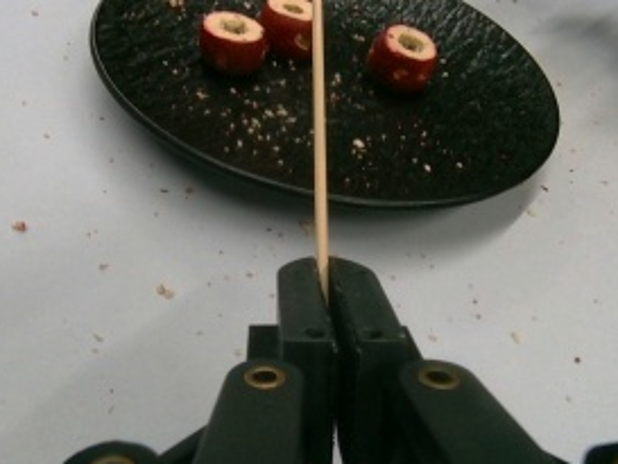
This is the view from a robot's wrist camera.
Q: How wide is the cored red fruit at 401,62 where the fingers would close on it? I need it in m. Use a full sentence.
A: A gripper closing on the cored red fruit at 401,62 needs an opening of about 0.028 m.
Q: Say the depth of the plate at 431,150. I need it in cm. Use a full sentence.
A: The plate at 431,150 lies at roughly 19.9 cm from the camera.
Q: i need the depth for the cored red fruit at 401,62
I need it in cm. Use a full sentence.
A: Seen from the camera, the cored red fruit at 401,62 lies at a depth of 21.5 cm.
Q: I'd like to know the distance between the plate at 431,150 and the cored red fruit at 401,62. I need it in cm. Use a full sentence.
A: A straight line from the plate at 431,150 to the cored red fruit at 401,62 would be 4.7 cm long.
